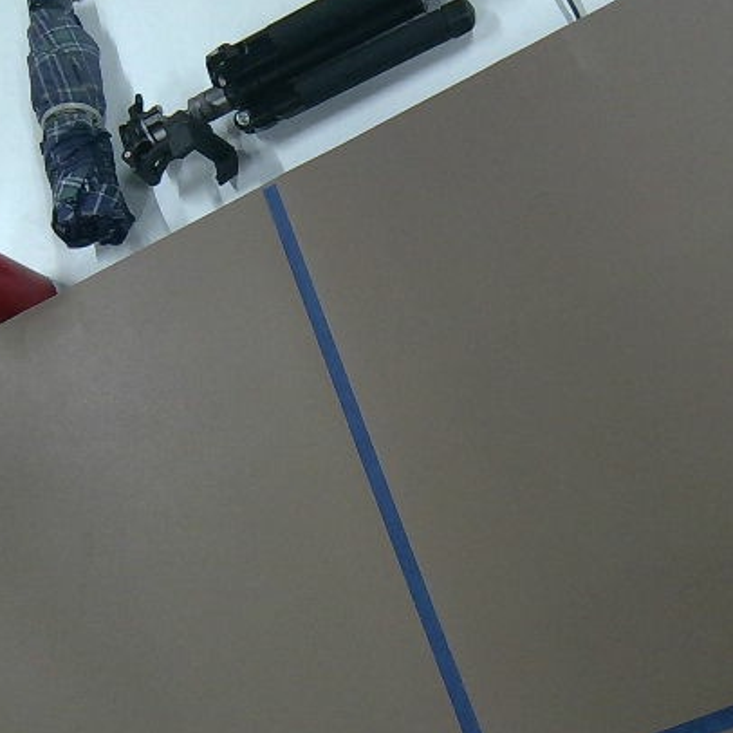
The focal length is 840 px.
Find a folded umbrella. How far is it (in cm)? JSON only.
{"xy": [82, 120], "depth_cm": 68.1}
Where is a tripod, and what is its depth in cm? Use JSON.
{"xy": [316, 58], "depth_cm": 63.7}
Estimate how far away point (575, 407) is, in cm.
47.7
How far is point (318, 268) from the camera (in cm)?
53.7
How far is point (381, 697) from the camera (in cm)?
47.7
